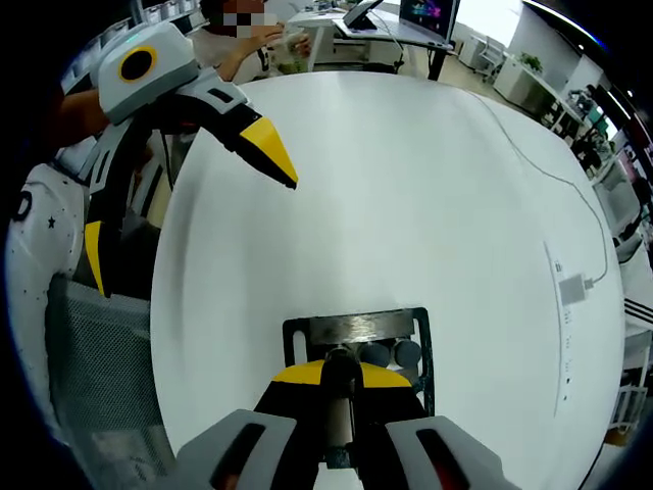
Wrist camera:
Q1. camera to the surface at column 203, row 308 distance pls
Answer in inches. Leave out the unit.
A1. 7.6

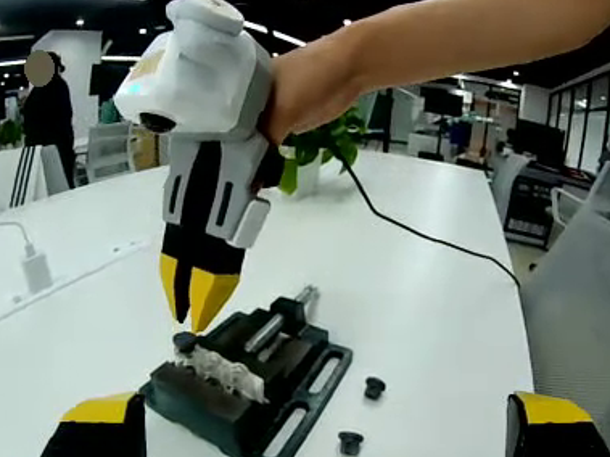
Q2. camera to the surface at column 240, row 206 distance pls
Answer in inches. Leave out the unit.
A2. 7.5

